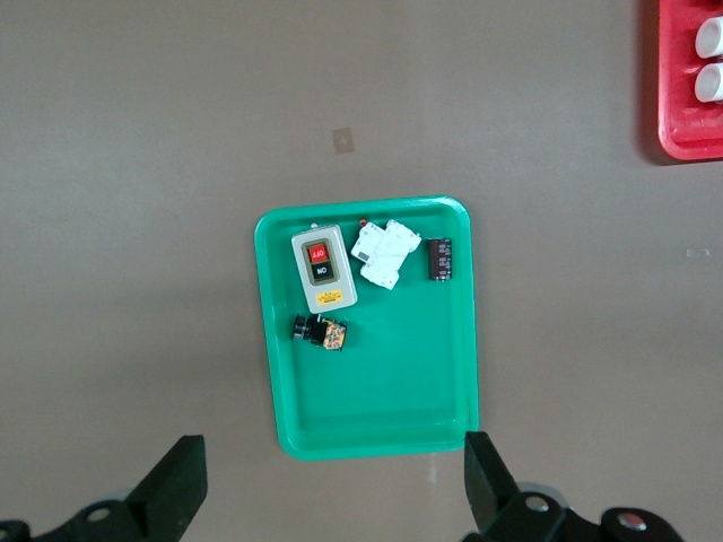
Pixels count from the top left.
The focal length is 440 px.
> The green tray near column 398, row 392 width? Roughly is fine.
10 inches
